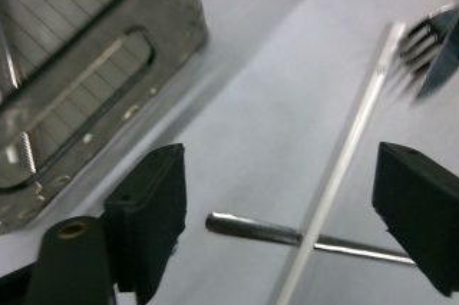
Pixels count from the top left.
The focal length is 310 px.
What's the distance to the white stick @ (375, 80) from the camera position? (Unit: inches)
6.9

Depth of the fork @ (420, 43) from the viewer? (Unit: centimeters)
17.5

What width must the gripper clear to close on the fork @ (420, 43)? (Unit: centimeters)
1.7

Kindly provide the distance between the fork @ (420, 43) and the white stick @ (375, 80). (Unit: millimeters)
34

